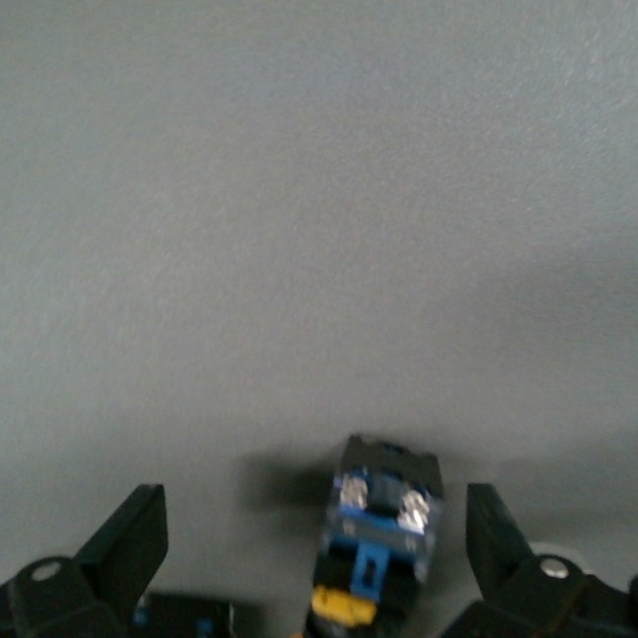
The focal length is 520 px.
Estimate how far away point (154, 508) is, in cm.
14.3
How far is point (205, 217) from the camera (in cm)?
16.9
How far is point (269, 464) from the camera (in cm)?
17.4
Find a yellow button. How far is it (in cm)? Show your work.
Position in the image: (344, 608)
Edge pixels: (312, 598), (373, 618)
Span in pixels = √((373 - 312)² + (618 - 598)²) = 64 px
Physical span ≈ 1.7 cm
Depth = focal length · physical span / span in pixels = 520 · 1.7 / 64 = 13.8 cm
